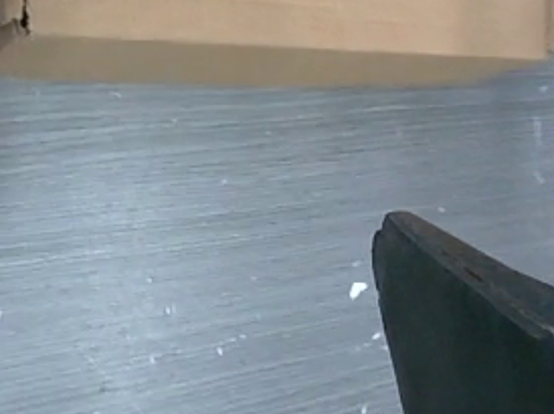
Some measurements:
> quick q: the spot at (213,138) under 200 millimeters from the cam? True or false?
false
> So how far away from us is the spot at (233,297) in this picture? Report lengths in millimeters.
374 millimeters
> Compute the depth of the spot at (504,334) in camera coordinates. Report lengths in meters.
0.101 meters
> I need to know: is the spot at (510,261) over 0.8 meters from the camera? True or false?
false
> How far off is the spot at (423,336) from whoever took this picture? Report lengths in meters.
0.129 meters
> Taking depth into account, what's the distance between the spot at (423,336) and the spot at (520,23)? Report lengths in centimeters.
28.0 centimeters
